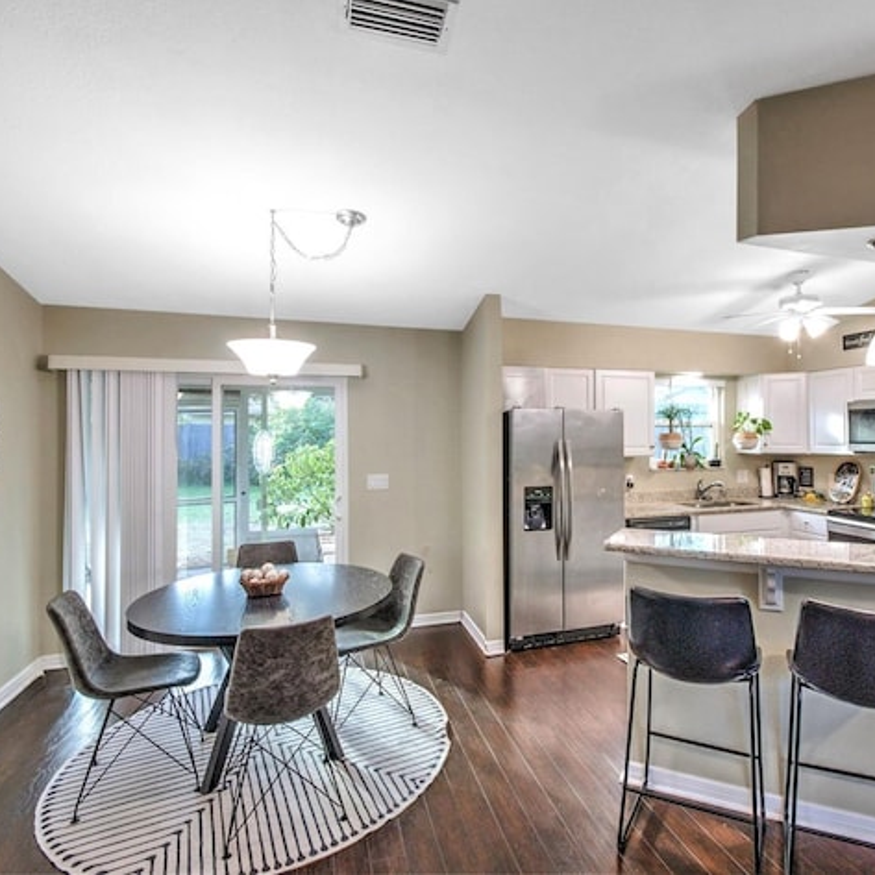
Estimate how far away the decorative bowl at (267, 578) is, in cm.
278.3
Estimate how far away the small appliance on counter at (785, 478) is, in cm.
545.7
